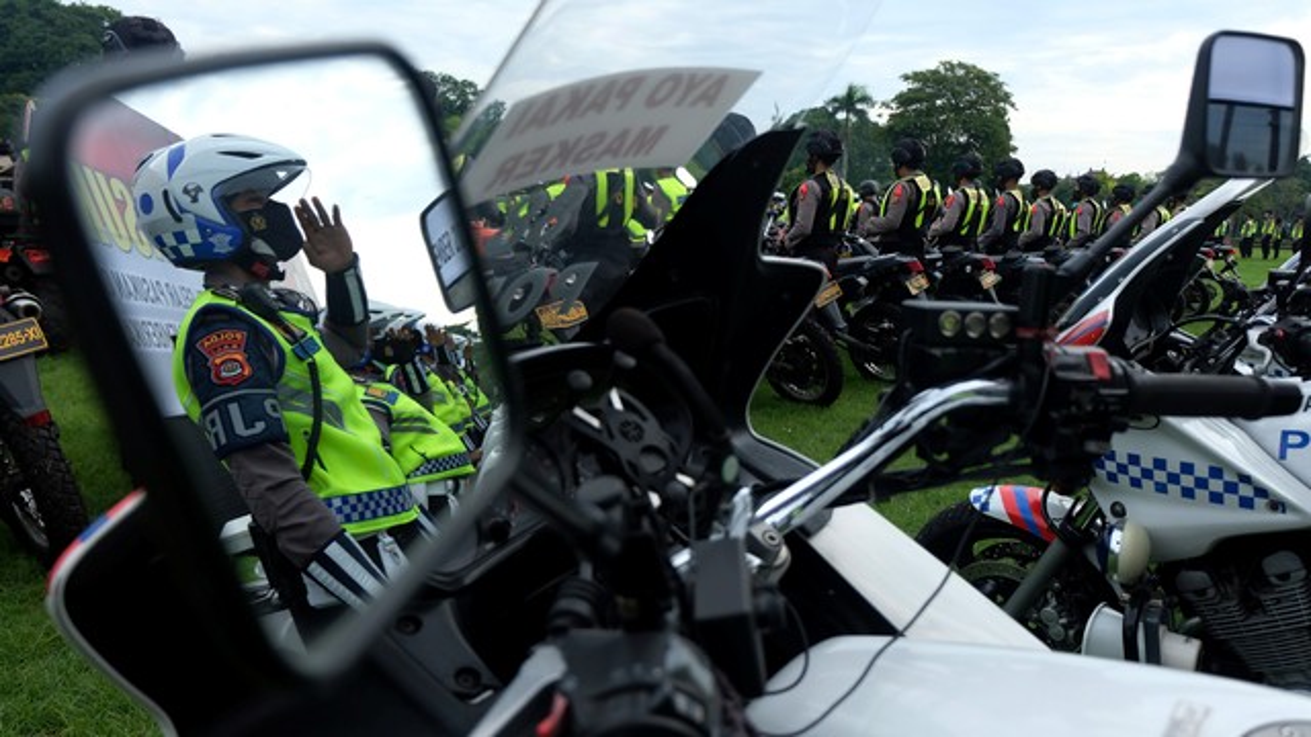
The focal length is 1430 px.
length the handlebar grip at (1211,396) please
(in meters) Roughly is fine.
I'd put the handlebar grip at (1211,396) at 0.12 m.
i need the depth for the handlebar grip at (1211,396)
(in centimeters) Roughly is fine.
The camera is 100 cm from the handlebar grip at (1211,396).
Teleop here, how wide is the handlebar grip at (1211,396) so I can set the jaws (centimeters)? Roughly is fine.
Best guess: 3 cm.
